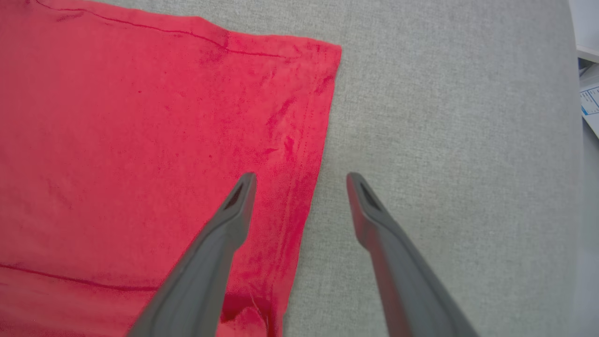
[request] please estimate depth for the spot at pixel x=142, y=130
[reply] It's roughly 163 millimeters from the lens.
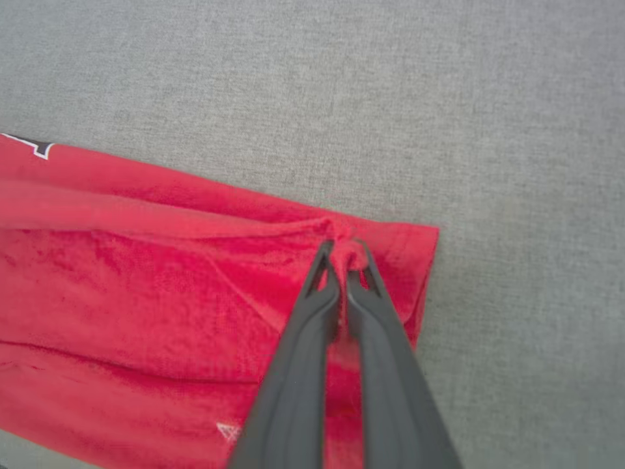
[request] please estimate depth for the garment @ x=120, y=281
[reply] It's roughly 188 millimeters from the lens.
